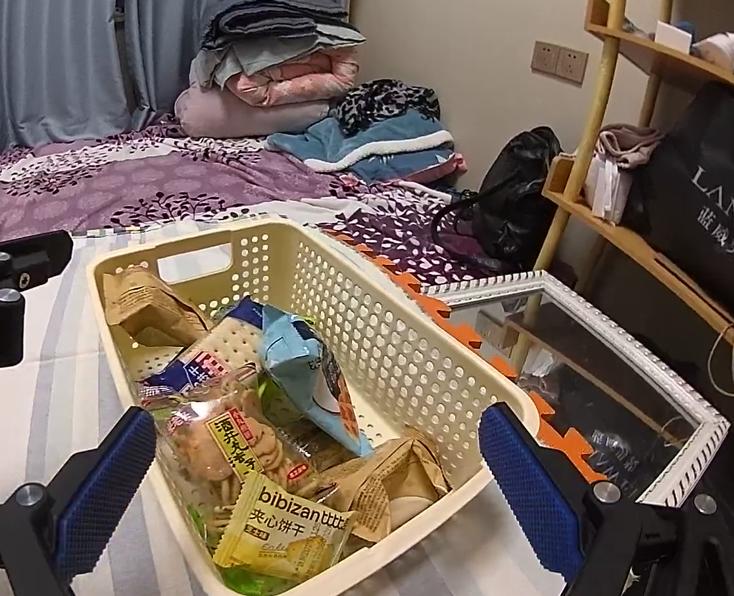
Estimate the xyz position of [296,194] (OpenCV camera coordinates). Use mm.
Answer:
(-169, -255, 965)

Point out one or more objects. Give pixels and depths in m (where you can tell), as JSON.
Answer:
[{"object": "yellow bibizan pack", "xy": [283, 537], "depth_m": 0.174}, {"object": "light blue bag", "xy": [313, 379], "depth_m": 0.239}, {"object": "wooden shelf", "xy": [694, 296]}, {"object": "clear biscuit bag", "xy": [227, 451]}, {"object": "cream perforated basket", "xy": [398, 333], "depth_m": 0.285}, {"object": "white-framed mirror", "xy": [602, 372]}]

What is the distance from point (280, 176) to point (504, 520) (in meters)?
0.98

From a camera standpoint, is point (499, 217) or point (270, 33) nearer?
point (499, 217)

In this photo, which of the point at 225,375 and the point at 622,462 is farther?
the point at 622,462

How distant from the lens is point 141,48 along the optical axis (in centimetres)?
112.5

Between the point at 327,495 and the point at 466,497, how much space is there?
0.09m

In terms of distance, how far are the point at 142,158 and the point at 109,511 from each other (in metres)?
1.27

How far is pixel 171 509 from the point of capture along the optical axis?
130 mm

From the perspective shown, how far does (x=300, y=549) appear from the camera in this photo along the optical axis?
0.18 meters

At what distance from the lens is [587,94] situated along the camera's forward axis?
79.3 centimetres

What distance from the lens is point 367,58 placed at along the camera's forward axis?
4.983 ft

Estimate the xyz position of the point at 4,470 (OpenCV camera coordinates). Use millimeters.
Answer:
(-264, 134, 189)

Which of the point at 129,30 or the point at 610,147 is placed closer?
the point at 610,147

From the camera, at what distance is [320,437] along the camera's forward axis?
0.26 meters

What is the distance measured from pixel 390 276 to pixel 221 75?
105.8 cm

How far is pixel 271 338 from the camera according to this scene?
0.846 ft

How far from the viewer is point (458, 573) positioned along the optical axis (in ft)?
0.71
